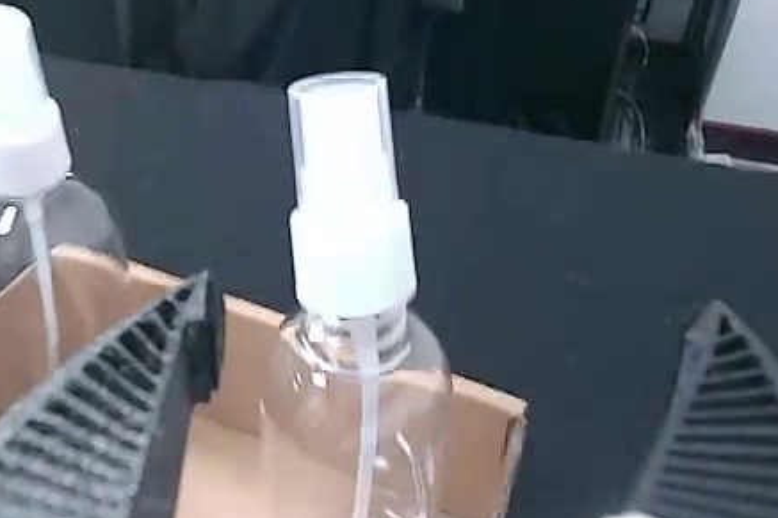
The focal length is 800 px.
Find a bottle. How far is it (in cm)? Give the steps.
Pixel: (356, 388)
Endpoints: (280, 335), (433, 335)
Size in pixels = 433 - 280 = 153 px
Real size: about 3.3 cm
Depth = focal length * real size / size in pixels = 800 * 3.3 / 153 = 17.3 cm
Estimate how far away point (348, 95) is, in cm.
14.8
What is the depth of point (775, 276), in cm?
33.4
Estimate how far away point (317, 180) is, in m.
0.153
